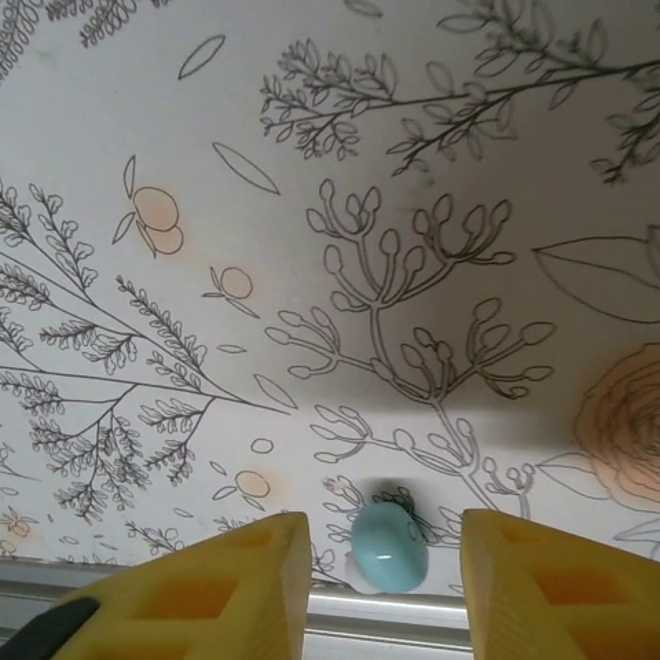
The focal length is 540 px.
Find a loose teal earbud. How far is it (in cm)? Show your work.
Position in the image: (389, 543)
Edge pixels: (389, 502), (389, 593)
Apparent span = 593 − 502 = 91 px
Actual span ≈ 2.0 cm
Distance = focal length × actual span / apparent span = 540 × 2.0 / 91 = 11.9 cm
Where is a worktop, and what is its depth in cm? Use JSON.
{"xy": [486, 206], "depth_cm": 8.7}
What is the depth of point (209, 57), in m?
0.086
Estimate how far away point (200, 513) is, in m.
0.144
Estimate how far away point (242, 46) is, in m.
0.084
